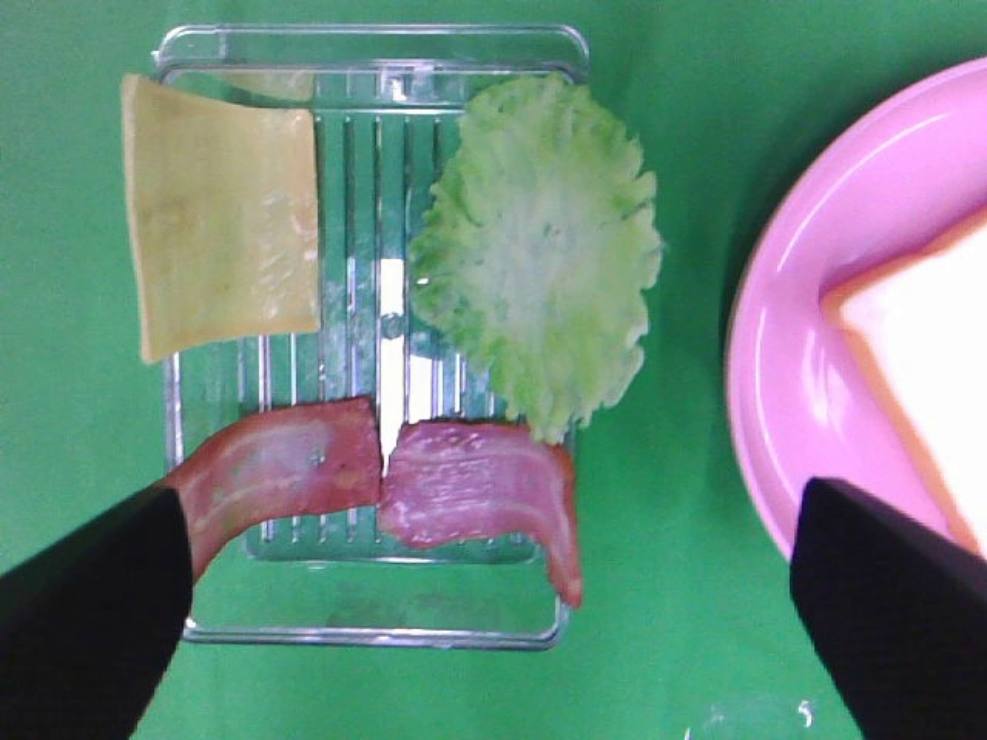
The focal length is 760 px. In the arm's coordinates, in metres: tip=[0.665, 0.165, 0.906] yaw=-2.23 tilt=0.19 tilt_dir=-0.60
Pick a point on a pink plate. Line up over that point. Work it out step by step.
Pink plate: at (902, 176)
Where the gripper would land: (487, 345)
Gap right in the image: about 0.146 m
Gap up in the image: about 0.064 m
Image right, in the arm's axes = (cos(yaw), sin(yaw)) = (cos(-2.23), sin(-2.23)) = (-0.612, -0.790)
Image up, in the arm's axes = (-sin(yaw), cos(yaw)) = (0.790, -0.612)
Move = gap right * image right + gap up * image up = 0.146 * (-0.612, -0.790) + 0.064 * (0.790, -0.612) = (-0.039, -0.155) m
Target = tip + move = (0.665, 0.165) + (-0.039, -0.155) = (0.626, 0.010) m
Length of the move = sqrt((-0.039)^2 + (-0.155)^2) = 0.160 m
Lined up already (within 0.02 m)? 0.160 >= 0.02, so no
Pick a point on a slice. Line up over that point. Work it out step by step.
Slice: at (221, 173)
Where the gripper would land: (487, 345)
Gap right in the image: about -0.092 m
Gap up in the image: about 0.059 m
Image right, in the arm's axes = (cos(yaw), sin(yaw)) = (cos(-2.23), sin(-2.23)) = (-0.612, -0.790)
Image up, in the arm's axes = (-sin(yaw), cos(yaw)) = (0.790, -0.612)
Move = gap right * image right + gap up * image up = -0.092 * (-0.612, -0.790) + 0.059 * (0.790, -0.612) = (0.103, 0.037) m
Target = tip + move = (0.665, 0.165) + (0.103, 0.037) = (0.768, 0.202) m
Length of the move = sqrt(0.103^2 + 0.037^2) = 0.109 m
Lined up already (within 0.02 m)? 0.109 >= 0.02, so no
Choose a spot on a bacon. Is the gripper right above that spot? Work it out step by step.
Bacon: at (293, 461)
Where the gripper would land: (487, 345)
Gap right in the image: about -0.073 m
Gap up in the image: about -0.048 m
Image right, in the arm's axes = (cos(yaw), sin(yaw)) = (cos(-2.23), sin(-2.23)) = (-0.612, -0.790)
Image up, in the arm's axes = (-sin(yaw), cos(yaw)) = (0.790, -0.612)
Move = gap right * image right + gap up * image up = -0.073 * (-0.612, -0.790) + (-0.048) * (0.790, -0.612) = (0.007, 0.087) m
Target = tip + move = (0.665, 0.165) + (0.007, 0.087) = (0.672, 0.252) m
Length of the move = sqrt(0.007^2 + 0.087^2) = 0.087 m
Lined up (within 0.02 m)? 0.087 >= 0.02, so no
